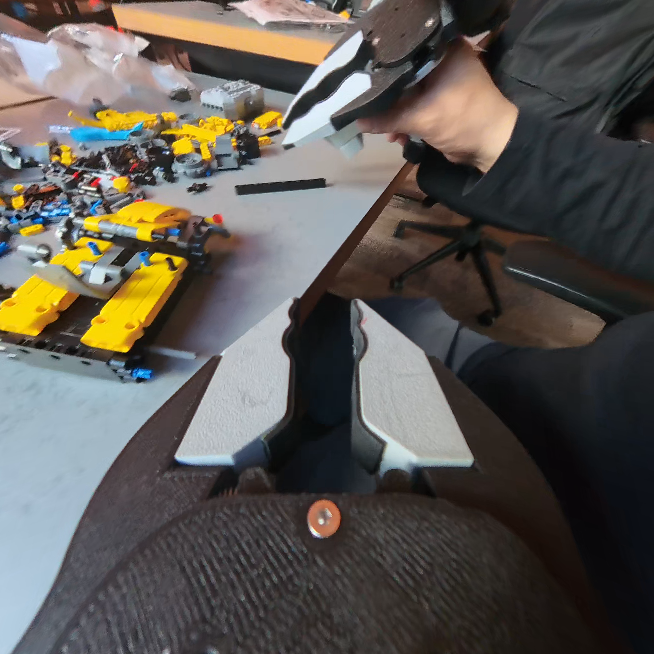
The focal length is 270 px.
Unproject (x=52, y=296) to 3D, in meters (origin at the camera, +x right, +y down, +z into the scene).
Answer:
(-0.154, -0.017, 0.154)

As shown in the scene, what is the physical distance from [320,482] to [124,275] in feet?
0.694

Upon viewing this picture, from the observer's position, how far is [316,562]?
0.146ft

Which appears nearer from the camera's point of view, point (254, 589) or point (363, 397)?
point (254, 589)

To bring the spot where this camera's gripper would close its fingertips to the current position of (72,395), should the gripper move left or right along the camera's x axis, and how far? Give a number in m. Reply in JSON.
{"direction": "left", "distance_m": 0.146}

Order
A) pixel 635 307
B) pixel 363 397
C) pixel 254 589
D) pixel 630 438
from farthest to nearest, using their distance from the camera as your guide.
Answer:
1. pixel 635 307
2. pixel 630 438
3. pixel 363 397
4. pixel 254 589

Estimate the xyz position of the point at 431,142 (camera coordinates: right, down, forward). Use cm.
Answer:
(10.0, -17.6, 26.2)

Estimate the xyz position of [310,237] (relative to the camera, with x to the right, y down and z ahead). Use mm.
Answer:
(-16, -85, 263)

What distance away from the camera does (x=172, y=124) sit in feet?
1.301

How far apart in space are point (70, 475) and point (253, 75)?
774mm

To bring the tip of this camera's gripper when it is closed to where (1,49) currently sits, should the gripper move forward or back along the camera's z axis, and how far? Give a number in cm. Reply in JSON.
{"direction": "forward", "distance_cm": 18.5}

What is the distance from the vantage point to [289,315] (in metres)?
0.116

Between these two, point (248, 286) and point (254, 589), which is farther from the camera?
point (248, 286)

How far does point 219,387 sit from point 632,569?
0.550ft

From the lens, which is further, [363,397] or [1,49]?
[1,49]

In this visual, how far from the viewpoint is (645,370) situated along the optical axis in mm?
139

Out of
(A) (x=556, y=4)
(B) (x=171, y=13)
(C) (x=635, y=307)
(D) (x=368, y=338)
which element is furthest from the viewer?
(A) (x=556, y=4)

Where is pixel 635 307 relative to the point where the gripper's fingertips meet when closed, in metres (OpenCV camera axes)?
(0.308, -0.005, 0.121)

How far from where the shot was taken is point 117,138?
0.368 m

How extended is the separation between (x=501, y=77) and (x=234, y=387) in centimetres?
105.2

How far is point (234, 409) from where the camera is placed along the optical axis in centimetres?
7.5

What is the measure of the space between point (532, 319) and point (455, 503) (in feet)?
4.454

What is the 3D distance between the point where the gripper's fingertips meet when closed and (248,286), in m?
0.093

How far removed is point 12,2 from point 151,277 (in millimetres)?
1983

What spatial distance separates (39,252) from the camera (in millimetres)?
123

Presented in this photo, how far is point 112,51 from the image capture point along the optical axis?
479 millimetres

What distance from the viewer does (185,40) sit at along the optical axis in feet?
1.938
